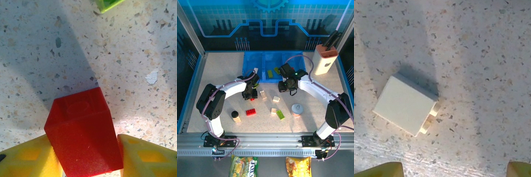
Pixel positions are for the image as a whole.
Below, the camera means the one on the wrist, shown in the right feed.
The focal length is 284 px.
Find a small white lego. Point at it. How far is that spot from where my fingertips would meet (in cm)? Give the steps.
Where the fingertips would meet: pixel (454, 176), depth: about 9.3 cm
Small white lego: pixel (406, 104), depth: about 20.5 cm
Forward = object depth - fingertip depth = 20.5 - 9.3 = 11.2 cm
Right of the fingertips: about -3.3 cm
Down from the fingertips: about -1.1 cm
Total distance = sqrt(forward^2 + right^2 + down^2) = sqrt(11.2^2 + (-3.3)^2 + (-1.1)^2) = 11.7 cm
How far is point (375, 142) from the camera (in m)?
0.228
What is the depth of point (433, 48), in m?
0.214
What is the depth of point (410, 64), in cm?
21.7
